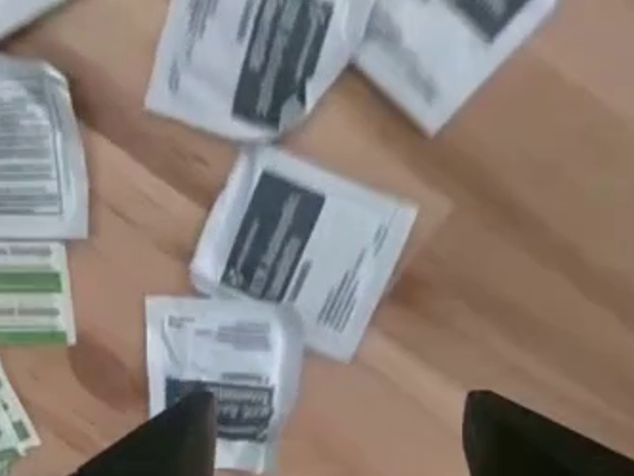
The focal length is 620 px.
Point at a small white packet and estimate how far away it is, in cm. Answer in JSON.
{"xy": [226, 345], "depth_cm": 19.4}
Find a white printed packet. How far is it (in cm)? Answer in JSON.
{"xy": [4, 129], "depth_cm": 18.7}
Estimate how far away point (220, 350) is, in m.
0.20
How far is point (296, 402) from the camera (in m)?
0.20
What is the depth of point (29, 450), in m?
0.21
